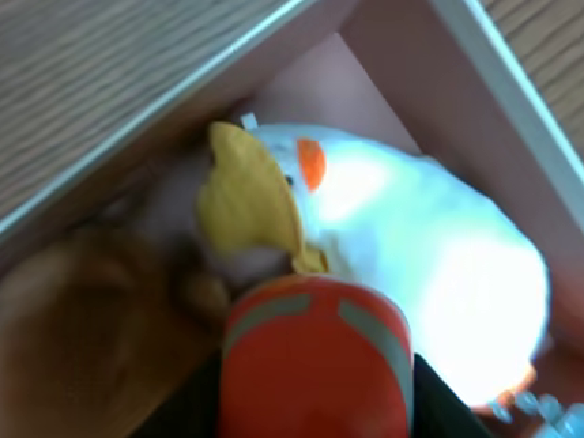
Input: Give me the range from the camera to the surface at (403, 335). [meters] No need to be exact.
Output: About 0.08 meters from the camera.
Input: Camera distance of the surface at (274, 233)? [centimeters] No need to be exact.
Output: That's 14 centimeters.
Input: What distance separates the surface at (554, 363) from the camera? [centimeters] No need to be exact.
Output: It's roughly 20 centimeters from the lens.
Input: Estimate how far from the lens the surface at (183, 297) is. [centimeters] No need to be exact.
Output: Roughly 15 centimeters.
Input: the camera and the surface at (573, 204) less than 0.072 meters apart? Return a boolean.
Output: false
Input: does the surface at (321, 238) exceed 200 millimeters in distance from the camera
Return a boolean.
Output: false
